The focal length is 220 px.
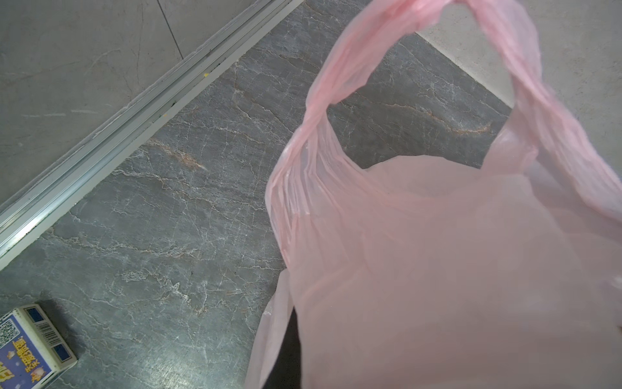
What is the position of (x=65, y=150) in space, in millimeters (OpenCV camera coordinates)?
(-299, -38, 265)

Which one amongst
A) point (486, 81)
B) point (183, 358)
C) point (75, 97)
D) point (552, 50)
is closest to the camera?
point (183, 358)

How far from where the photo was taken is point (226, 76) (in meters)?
0.280

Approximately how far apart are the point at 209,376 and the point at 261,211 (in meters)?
0.147

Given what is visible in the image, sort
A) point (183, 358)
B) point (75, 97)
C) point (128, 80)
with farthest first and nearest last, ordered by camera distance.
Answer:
point (128, 80), point (75, 97), point (183, 358)

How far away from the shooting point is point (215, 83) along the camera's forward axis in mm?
274

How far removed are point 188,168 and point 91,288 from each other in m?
0.130

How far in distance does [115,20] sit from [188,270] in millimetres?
257

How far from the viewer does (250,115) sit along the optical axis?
0.272m

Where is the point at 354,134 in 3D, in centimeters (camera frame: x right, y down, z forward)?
(5.8, -6.3, 29.2)

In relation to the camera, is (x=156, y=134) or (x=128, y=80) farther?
(x=128, y=80)

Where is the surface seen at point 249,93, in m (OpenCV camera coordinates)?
(-0.078, -0.109, 0.280)

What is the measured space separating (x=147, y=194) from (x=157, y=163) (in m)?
0.032

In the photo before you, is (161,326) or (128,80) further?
(128,80)

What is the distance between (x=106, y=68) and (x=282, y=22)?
229 millimetres

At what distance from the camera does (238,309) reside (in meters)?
0.215

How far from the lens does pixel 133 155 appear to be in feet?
0.771

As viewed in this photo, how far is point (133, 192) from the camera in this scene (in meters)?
0.226

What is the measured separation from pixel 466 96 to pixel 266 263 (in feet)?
1.248

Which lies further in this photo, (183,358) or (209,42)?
(209,42)

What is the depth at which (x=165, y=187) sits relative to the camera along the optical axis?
23.2 centimetres

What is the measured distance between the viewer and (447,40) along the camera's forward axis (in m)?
0.369

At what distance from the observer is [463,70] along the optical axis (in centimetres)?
36.2
